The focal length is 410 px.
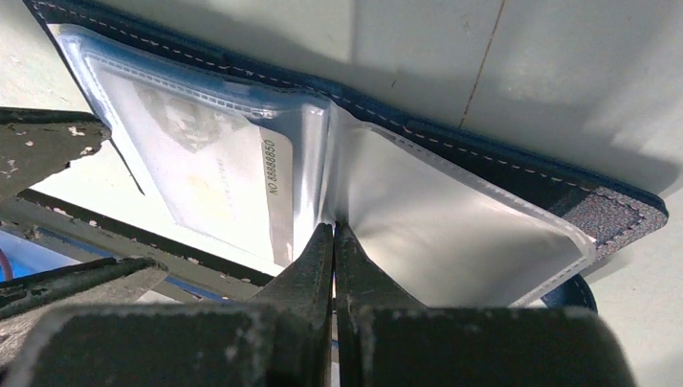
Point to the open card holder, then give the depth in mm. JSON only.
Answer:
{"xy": [586, 203], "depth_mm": 92}

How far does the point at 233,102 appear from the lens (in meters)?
0.099

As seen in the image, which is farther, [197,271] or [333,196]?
[197,271]

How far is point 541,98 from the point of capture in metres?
0.080

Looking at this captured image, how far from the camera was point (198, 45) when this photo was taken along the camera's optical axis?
0.320 feet

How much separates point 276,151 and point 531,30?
6.6 centimetres

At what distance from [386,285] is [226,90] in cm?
5.9

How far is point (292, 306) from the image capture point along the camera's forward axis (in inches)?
3.05

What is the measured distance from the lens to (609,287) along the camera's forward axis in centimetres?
12.5

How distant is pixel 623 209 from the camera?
0.090 m

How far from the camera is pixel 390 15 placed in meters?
0.076

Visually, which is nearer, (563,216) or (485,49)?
(485,49)

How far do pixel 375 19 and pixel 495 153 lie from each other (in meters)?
0.039

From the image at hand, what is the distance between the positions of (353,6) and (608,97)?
5.0 centimetres

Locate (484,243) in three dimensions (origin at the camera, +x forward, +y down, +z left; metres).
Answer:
(0.111, 0.013, -0.038)

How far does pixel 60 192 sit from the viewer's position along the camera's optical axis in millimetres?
241

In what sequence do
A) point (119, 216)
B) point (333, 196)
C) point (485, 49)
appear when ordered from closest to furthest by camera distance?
point (485, 49) → point (333, 196) → point (119, 216)

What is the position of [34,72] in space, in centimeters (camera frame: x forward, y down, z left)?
(13.8, -4.2, 10.5)
